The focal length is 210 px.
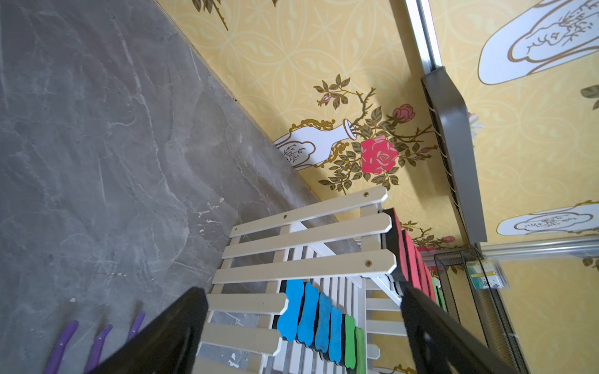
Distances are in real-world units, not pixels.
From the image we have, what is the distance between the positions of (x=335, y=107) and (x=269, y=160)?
211 mm

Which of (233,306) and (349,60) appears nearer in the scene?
(233,306)

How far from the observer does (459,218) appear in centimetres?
70.2

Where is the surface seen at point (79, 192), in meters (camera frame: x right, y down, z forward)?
(-0.267, 0.013, 0.252)

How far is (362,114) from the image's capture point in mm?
510

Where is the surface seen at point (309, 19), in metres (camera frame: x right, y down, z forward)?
(0.016, -0.287, 0.394)

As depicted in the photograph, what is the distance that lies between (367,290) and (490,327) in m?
0.463

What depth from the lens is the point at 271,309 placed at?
0.812 ft

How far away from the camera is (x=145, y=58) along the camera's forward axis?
35.9 cm

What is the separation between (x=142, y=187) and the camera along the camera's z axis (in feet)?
1.004

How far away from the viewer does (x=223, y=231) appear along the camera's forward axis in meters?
0.394

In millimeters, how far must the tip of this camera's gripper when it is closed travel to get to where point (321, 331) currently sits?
269

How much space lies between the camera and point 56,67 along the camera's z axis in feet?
0.868

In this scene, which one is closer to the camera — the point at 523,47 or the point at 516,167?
the point at 523,47

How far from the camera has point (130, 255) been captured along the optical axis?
27.5 centimetres

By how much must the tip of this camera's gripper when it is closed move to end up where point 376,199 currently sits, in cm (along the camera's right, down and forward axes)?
(9.2, -3.0, 15.9)

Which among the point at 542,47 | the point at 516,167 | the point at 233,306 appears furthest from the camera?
the point at 516,167

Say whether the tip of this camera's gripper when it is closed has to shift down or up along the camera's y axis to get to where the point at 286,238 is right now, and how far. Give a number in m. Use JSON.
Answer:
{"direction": "down", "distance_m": 0.027}

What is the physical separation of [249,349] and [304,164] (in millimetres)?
491

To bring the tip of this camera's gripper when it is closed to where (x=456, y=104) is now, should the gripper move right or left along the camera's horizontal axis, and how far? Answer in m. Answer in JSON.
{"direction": "right", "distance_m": 0.230}

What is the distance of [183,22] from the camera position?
17.31 inches

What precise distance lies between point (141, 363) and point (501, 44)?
57.7cm

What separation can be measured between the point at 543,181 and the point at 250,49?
2.607 ft

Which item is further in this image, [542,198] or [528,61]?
[542,198]

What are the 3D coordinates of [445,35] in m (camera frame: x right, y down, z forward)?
(0.259, -0.244, 0.372)

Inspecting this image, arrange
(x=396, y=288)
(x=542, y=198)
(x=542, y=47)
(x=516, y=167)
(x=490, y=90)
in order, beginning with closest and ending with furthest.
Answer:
1. (x=396, y=288)
2. (x=542, y=47)
3. (x=490, y=90)
4. (x=516, y=167)
5. (x=542, y=198)

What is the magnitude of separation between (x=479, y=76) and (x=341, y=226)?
16.30 inches
